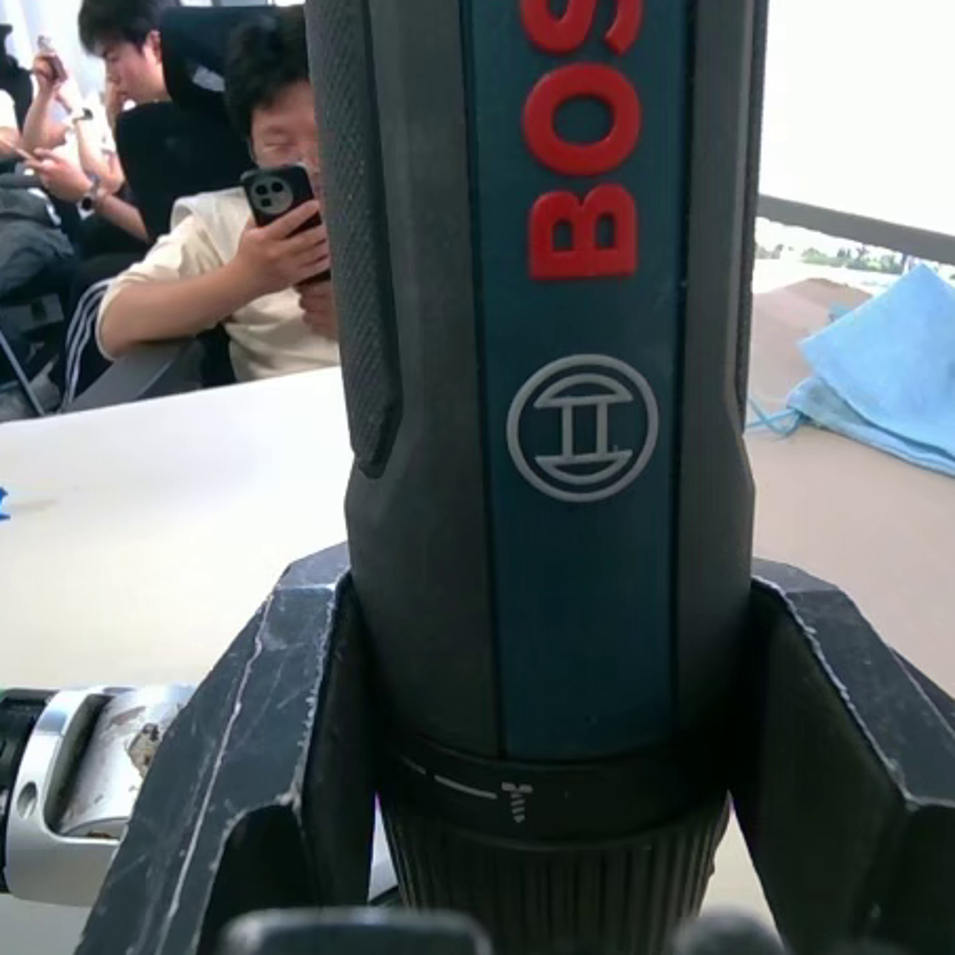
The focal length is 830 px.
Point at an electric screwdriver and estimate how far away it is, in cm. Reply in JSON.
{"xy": [540, 152], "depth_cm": 5.8}
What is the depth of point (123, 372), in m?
0.952
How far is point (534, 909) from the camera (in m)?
0.076
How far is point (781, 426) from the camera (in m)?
0.532
